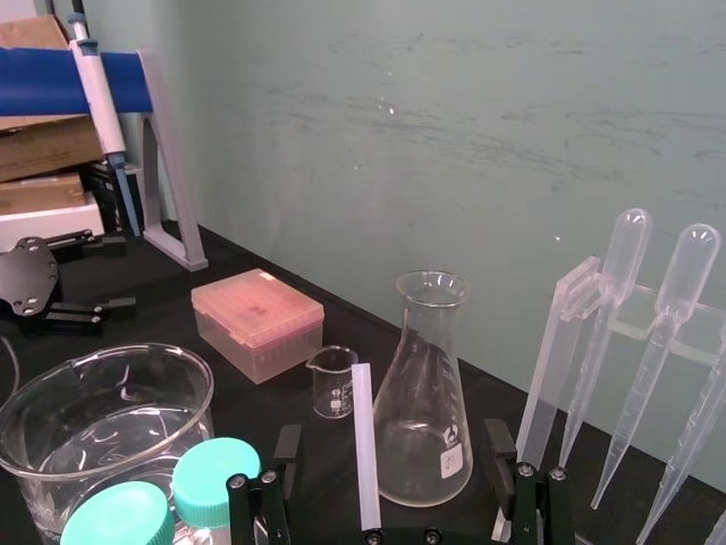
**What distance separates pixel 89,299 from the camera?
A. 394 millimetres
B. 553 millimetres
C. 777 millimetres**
B.

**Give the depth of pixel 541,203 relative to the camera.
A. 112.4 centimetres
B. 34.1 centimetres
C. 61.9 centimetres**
C.

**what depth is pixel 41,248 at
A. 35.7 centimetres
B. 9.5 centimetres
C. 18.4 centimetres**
A.

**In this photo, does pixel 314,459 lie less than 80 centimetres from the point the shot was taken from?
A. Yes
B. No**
A.

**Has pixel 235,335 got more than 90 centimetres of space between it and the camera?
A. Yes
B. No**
B.

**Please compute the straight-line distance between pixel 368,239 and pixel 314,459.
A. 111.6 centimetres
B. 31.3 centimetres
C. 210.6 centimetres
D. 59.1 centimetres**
D.

